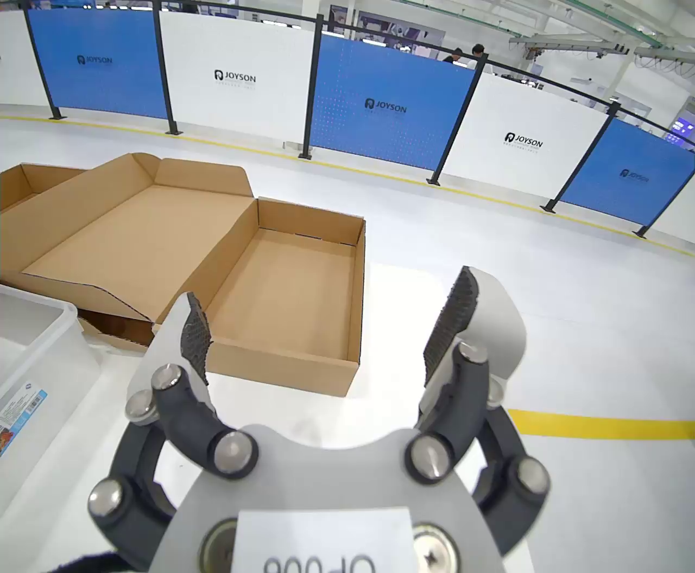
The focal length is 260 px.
Which object lies further away from the lens, point x=196, y=41 or point x=537, y=406?
A. point x=537, y=406 B. point x=196, y=41
Answer: B
Looking at this photo, what's the depth of point x=120, y=260?
A. 32.4 centimetres B. 92.4 centimetres C. 54.7 centimetres
Answer: A
depth of point x=198, y=228
A. 39.0 centimetres B. 23.4 centimetres
Answer: A
